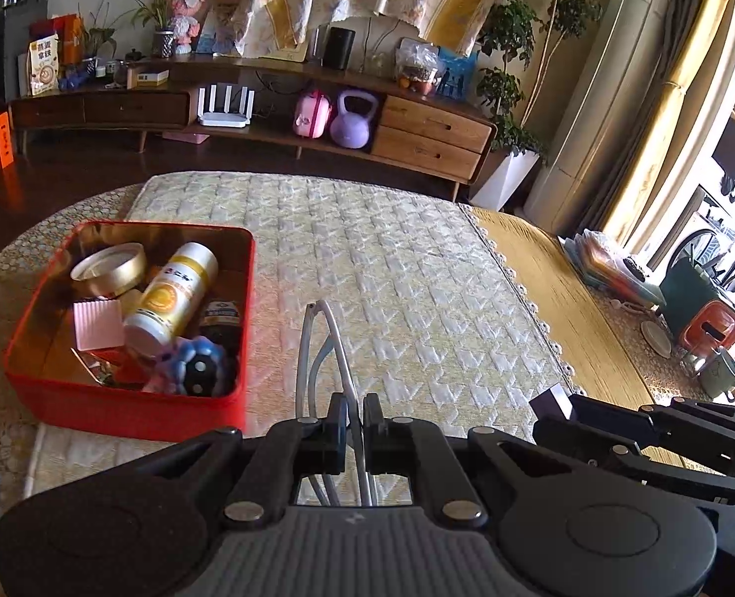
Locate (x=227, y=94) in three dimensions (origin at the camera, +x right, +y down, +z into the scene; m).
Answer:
(-0.634, -0.952, 1.446)

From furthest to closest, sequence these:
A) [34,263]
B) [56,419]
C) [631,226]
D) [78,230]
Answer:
[631,226], [34,263], [78,230], [56,419]

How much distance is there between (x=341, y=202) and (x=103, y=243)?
325 mm

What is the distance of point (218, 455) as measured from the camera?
0.248ft

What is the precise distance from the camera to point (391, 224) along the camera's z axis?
0.512 metres

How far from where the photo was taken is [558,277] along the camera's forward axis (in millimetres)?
552

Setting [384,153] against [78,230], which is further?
[384,153]

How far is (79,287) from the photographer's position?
246mm

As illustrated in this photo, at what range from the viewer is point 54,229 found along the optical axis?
13.30 inches

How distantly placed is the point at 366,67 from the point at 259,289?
64.93 inches

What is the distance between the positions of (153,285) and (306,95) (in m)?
1.447

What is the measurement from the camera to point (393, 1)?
122.8 cm

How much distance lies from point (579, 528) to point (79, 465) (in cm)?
28.5

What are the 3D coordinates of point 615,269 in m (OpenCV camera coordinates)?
(0.449, -0.056, 0.563)

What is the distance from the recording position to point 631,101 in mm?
1224

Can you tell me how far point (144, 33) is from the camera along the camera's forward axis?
4.043 feet

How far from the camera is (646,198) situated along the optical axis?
134.1cm

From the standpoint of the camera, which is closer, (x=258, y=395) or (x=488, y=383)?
(x=258, y=395)

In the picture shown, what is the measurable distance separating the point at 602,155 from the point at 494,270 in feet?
4.886

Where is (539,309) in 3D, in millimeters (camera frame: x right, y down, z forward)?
(233, 13, 466)

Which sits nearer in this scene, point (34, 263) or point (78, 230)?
point (78, 230)

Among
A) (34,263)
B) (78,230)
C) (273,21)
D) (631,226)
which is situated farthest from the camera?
(631,226)

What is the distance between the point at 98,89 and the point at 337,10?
44.16 inches
